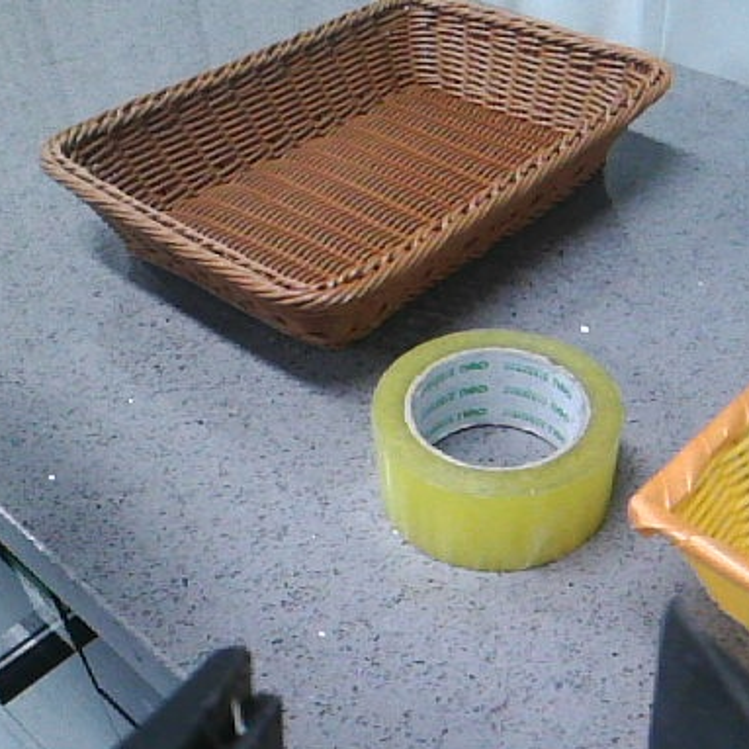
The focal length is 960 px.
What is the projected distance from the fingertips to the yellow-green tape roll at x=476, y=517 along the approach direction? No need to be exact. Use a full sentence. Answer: The gripper's remaining advance to be level with the yellow-green tape roll at x=476, y=517 is 26 cm.
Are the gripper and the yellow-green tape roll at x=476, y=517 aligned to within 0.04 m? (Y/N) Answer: N
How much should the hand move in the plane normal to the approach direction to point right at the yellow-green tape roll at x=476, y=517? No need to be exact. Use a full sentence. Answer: The in-plane displacement from the gripper axis to the yellow-green tape roll at x=476, y=517 amounts to 1 cm right and 9 cm down.
